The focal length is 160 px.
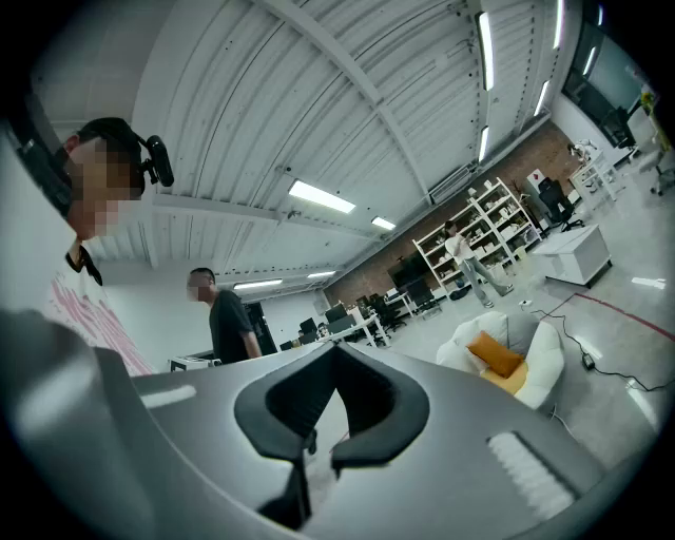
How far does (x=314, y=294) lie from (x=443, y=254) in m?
4.298

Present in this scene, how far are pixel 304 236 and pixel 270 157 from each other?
189.8cm

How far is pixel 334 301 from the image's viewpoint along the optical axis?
6.245m

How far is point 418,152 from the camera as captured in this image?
2359 mm

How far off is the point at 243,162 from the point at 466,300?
4607 mm

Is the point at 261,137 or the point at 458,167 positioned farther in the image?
the point at 458,167

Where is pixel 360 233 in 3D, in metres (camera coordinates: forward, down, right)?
(4.173, -0.831, 0.587)

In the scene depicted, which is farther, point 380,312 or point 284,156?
point 380,312

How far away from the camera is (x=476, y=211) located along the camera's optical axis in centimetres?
340.5

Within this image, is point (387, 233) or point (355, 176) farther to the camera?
point (387, 233)

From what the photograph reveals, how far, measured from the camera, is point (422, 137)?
205.3 centimetres

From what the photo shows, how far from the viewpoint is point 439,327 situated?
8.495 ft

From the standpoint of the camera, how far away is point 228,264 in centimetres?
284.4

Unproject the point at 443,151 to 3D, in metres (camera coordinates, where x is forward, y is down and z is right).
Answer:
(2.509, -2.329, 2.161)

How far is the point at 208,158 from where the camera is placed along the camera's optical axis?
1.158 m

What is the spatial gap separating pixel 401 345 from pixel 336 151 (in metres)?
3.439

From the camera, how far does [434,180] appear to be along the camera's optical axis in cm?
342.5

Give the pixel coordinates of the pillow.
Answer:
[495, 353]
